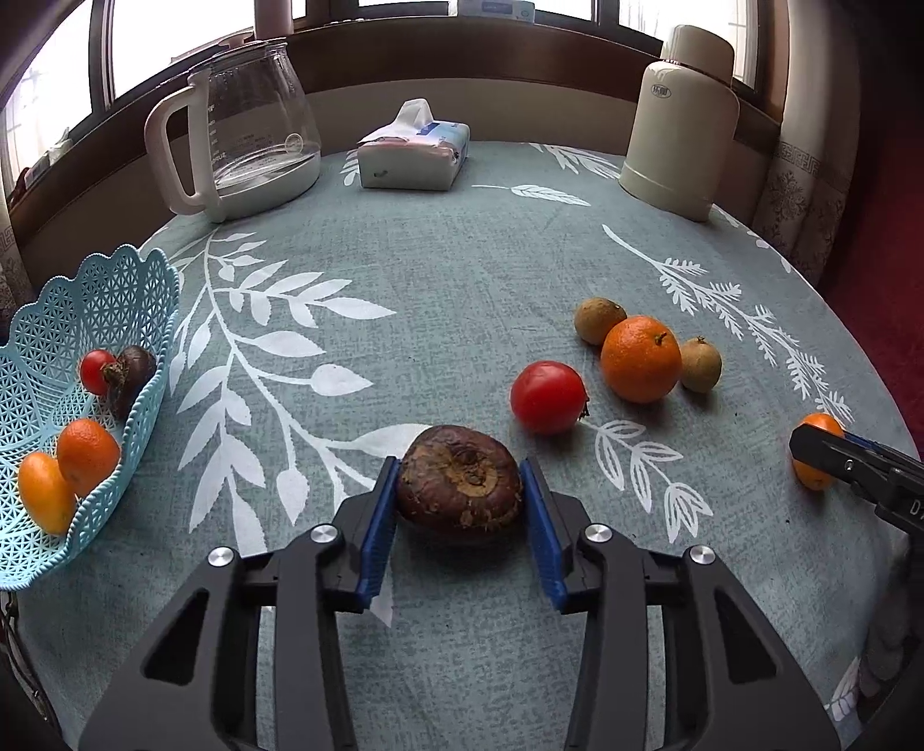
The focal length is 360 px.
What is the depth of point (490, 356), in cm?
16.9
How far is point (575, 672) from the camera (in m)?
0.080
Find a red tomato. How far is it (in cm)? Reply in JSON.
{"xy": [547, 394], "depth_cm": 12.9}
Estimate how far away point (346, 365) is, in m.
0.162
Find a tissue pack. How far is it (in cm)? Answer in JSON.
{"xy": [418, 152], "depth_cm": 27.6}
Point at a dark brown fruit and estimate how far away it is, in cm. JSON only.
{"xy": [460, 489], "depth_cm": 10.0}
